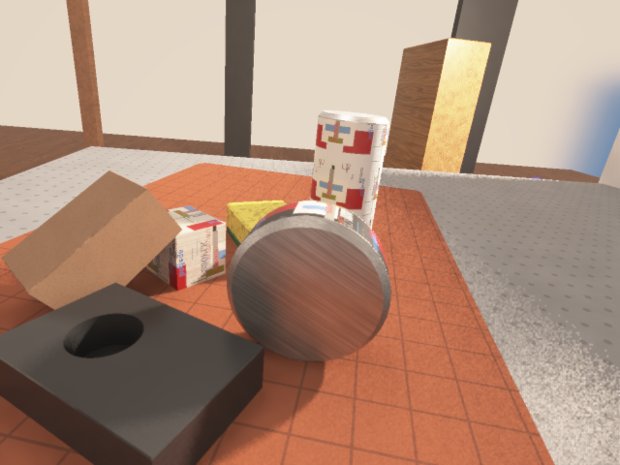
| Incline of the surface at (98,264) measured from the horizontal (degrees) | 90 deg |
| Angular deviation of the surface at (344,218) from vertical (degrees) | 71 deg |
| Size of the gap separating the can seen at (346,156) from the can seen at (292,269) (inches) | 5.2 inches |
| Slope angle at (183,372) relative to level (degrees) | 0 deg |
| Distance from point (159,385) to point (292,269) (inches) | 2.9 inches |
